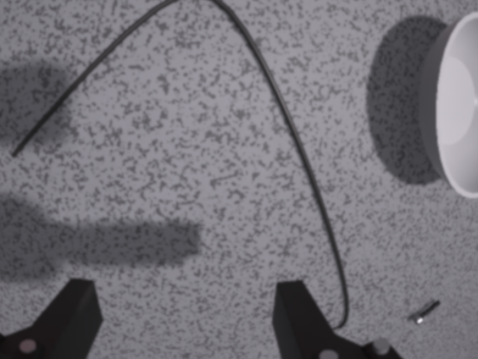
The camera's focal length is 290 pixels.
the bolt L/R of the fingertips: right
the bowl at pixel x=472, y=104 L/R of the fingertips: right
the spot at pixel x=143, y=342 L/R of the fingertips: left
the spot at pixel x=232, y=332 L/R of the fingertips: right
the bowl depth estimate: 14.5cm
